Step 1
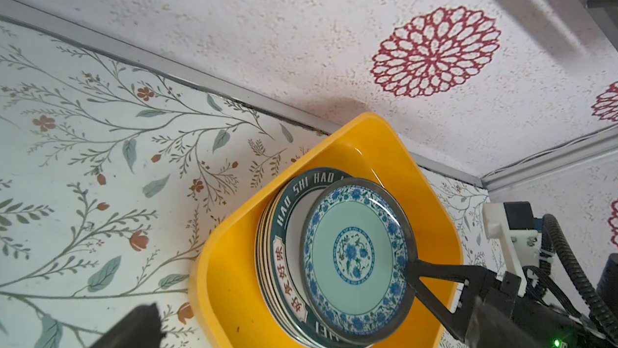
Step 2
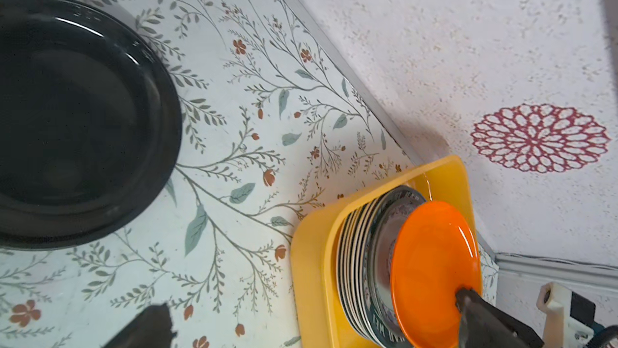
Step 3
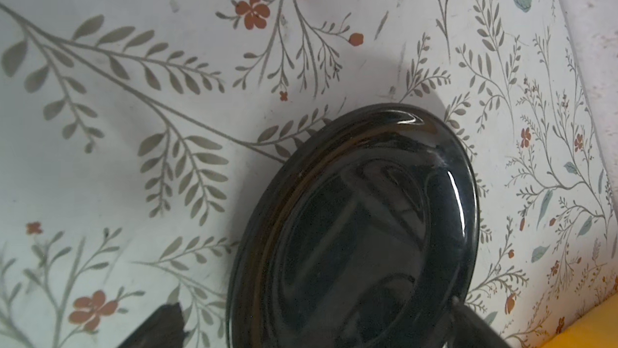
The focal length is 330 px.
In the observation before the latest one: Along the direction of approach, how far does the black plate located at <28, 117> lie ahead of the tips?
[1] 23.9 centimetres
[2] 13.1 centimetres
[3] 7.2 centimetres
[2]

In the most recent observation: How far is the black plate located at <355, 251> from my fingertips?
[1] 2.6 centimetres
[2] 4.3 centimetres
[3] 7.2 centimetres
[3]

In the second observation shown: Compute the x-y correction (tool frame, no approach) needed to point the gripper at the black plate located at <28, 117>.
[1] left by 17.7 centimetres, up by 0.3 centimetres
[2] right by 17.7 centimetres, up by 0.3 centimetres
[1]

